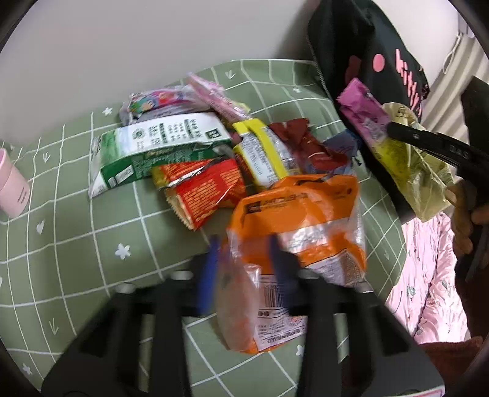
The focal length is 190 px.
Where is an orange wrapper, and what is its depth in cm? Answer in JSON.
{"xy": [194, 200], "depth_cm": 16.1}
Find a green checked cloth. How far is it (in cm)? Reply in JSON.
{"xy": [92, 259], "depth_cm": 11.8}
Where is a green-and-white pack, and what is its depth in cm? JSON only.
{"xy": [124, 154], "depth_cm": 15.0}
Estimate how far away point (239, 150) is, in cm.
18.6
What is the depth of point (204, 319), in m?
0.123
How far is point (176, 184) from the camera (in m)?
0.164
